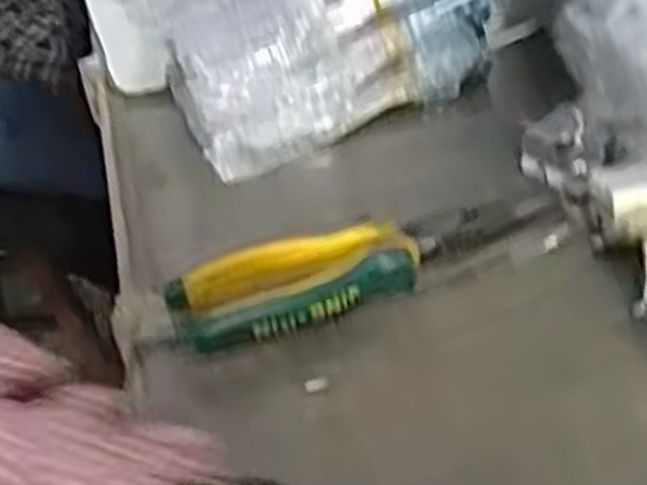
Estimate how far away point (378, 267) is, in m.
0.478
